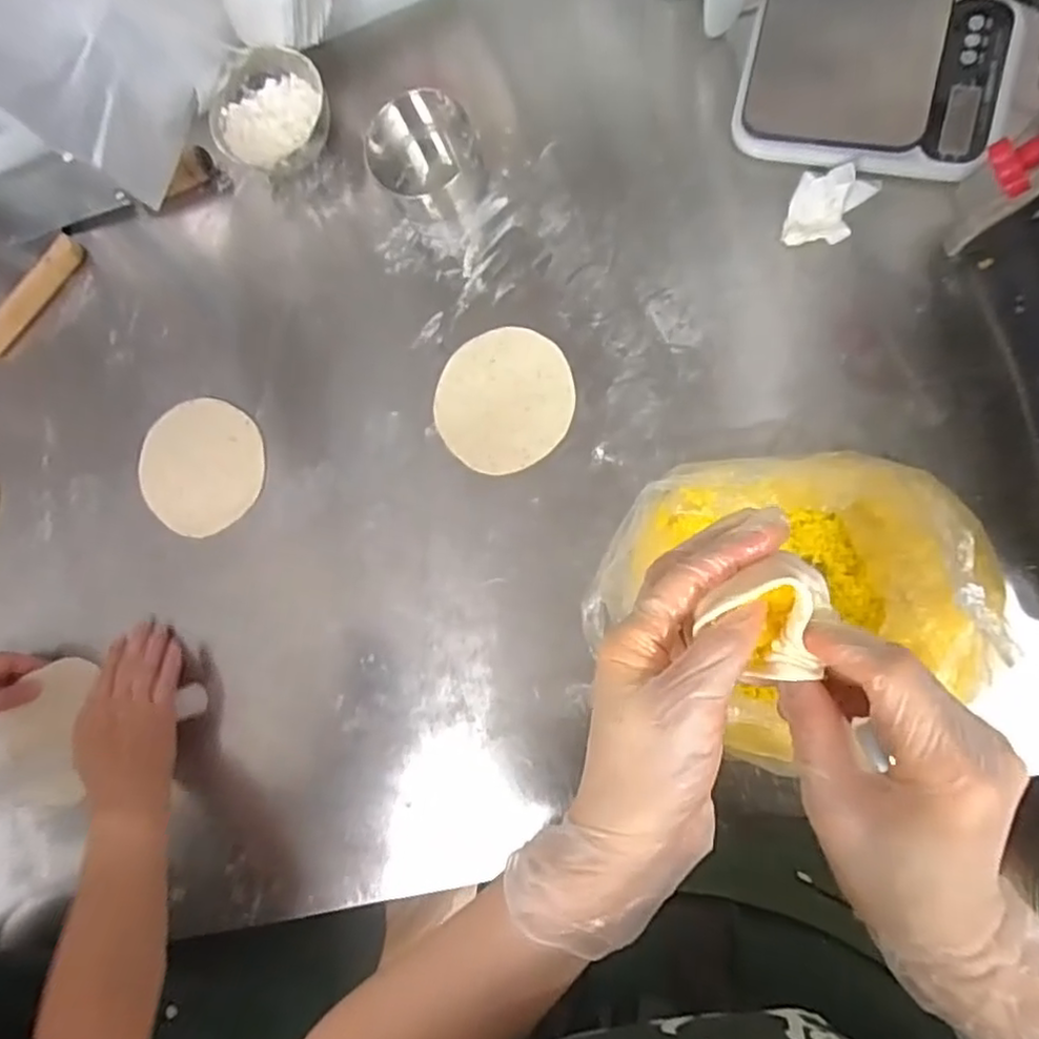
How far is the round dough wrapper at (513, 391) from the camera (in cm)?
60.7
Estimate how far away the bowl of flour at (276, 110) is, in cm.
64.4
